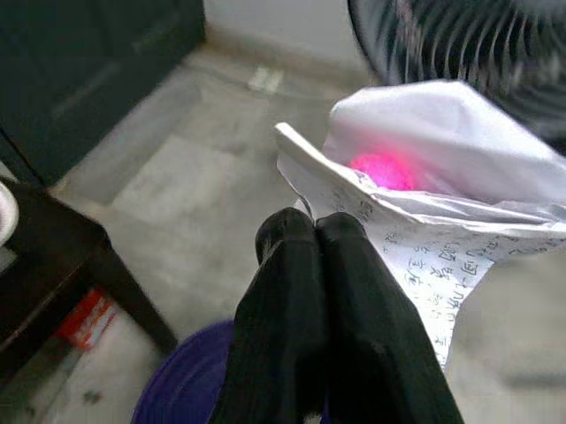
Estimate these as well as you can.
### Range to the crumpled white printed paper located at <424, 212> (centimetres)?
about 10.7 cm

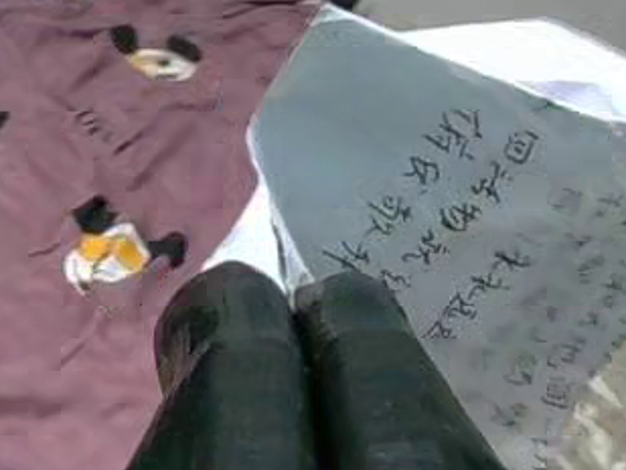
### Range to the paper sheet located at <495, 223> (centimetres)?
about 12.8 cm

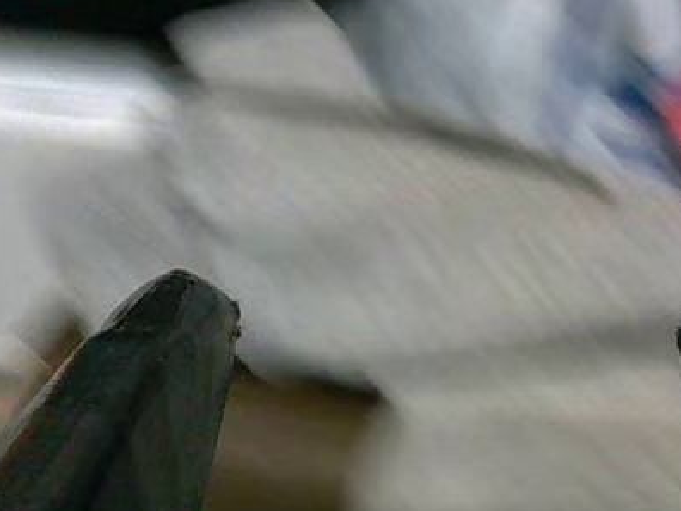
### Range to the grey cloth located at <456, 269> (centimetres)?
about 19.2 cm

